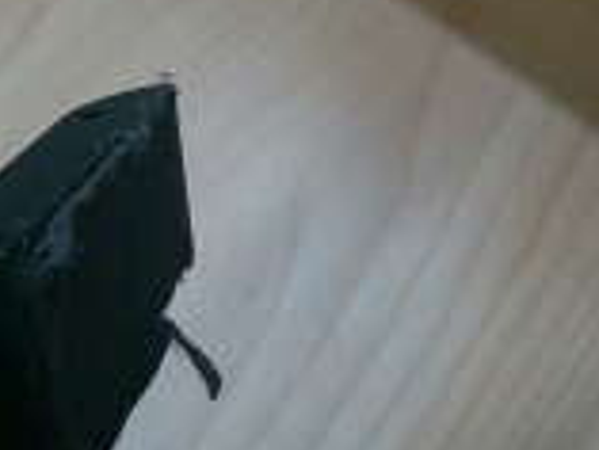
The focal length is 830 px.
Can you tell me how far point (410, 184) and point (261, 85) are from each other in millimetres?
48

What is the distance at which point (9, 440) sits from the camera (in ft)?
0.240

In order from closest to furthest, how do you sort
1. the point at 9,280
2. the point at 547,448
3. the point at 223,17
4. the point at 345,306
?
the point at 9,280 < the point at 547,448 < the point at 345,306 < the point at 223,17

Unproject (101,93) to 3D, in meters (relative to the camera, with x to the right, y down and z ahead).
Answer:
(-0.049, -0.034, 0.217)

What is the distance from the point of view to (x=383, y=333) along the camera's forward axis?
17.3cm

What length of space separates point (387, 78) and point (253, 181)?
0.137 feet

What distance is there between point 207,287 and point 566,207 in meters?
0.080

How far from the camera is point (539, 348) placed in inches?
6.48

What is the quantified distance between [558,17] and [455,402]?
8.2cm

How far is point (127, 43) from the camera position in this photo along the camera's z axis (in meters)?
0.224

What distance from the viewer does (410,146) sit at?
19.3 centimetres

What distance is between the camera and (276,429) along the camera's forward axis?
0.169 meters

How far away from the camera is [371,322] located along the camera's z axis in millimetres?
175

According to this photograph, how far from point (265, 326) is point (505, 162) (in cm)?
6.5

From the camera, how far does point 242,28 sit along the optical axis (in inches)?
8.63

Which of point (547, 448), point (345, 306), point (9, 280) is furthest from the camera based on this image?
point (345, 306)

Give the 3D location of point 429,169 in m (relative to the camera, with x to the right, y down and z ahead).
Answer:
(0.030, -0.013, 0.189)

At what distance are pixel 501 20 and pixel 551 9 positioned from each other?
20 mm

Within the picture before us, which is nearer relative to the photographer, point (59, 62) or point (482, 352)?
point (482, 352)

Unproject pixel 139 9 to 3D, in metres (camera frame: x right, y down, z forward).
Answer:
(-0.042, -0.058, 0.229)

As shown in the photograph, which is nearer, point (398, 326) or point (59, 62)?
point (398, 326)

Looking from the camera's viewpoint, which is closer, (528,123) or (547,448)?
(547,448)

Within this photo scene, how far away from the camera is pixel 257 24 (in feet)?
0.718
